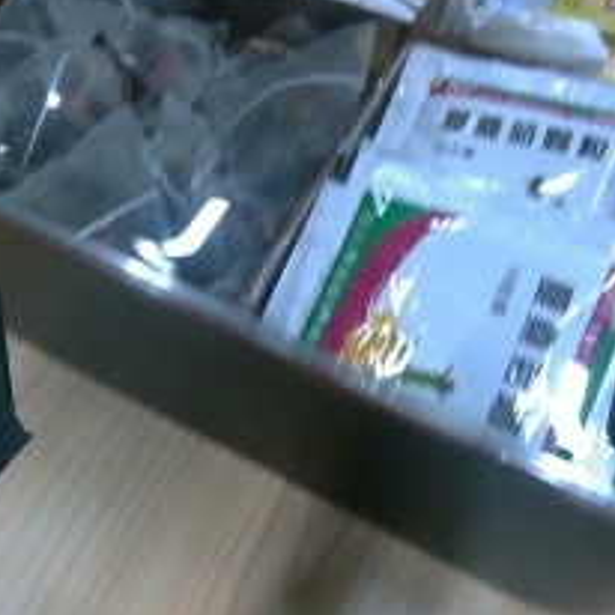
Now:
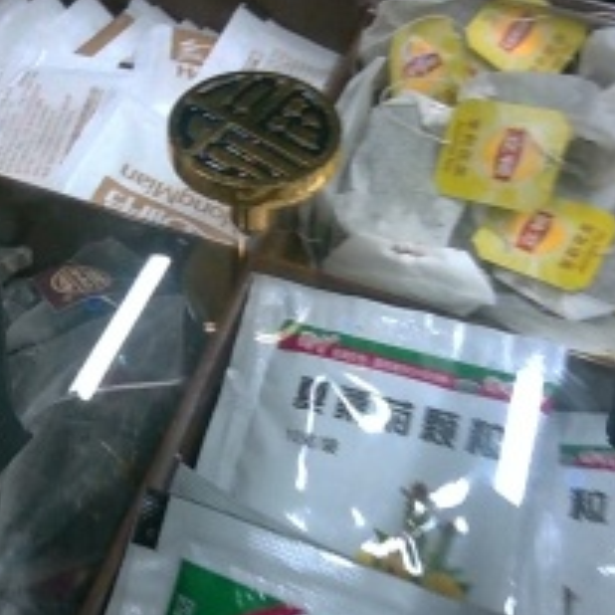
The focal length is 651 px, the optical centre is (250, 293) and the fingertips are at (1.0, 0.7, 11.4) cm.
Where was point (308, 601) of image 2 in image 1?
[461, 210]
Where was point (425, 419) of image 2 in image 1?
[545, 137]
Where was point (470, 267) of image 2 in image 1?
[591, 32]
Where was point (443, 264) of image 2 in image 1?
[569, 30]
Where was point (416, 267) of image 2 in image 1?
[547, 34]
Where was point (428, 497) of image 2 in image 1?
[544, 185]
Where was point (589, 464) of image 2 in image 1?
out of view
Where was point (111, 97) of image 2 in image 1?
out of view
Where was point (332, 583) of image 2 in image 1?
[480, 200]
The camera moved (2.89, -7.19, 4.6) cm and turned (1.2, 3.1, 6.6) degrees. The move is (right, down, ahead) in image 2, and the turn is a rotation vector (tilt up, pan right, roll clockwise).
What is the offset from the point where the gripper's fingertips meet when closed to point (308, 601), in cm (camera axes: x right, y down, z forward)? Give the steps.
In image 1: (461, 210)
Lens distortion: small
With the camera's turn undone = (461, 210) rotated by (-1.2, -3.1, -6.6) degrees = (412, 204)
Shift in y = 204 − 601 = -397 px
Pixels from centre = 204 − 293 = -89 px
Depth = (focal length × move down − pixels from centre × move ahead) / shift = (651 × (-7.19) − (-89) × 4.6) / (-397) = (-4680.69 − (-409.4)) / (-397) = -4271.29 / (-397) = 10.8 cm
Right of the camera = (x − centre x) × depth / focal length = (308 − 250) × 10.8 / 651 = 1.0 cm
Down from the camera = (y − centre y) × depth / focal length = (601 − 293) × 10.8 / 651 = 5.1 cm
From the fingertips = (right, down, depth) − fingertips = (1.0, 5.1, 10.8) − (1.0, 0.7, 11.4) = (0.0, 4.4, -0.6) cm
Would the fingertips close on that exact spot? no
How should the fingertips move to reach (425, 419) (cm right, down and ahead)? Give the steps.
In image 1: (545, 137)
Lens distortion: small
With the camera's turn undone = (545, 137) rotated by (-1.2, -3.1, -6.6) degrees = (484, 125)
Shift in y = 125 − 419 = -294 px
Pixels from centre = 125 − 293 = -168 px
Depth = (focal length × move down − pixels from centre × move ahead) / shift = (651 × (-7.19) − (-168) × 4.6) / (-294) = (-4680.69 − (-772.8)) / (-294) = -3907.89 / (-294) = 13.3 cm
Right of the camera = (x − centre x) × depth / focal length = (425 − 250) × 13.3 / 651 = 3.6 cm
Down from the camera = (y − centre y) × depth / focal length = (419 − 293) × 13.3 / 651 = 2.6 cm
From the fingertips = (right, down, depth) − fingertips = (3.6, 2.6, 13.3) − (1.0, 0.7, 11.4) = (2.6, 1.9, 1.9) cm
Would the fingertips close on that exact spot? no
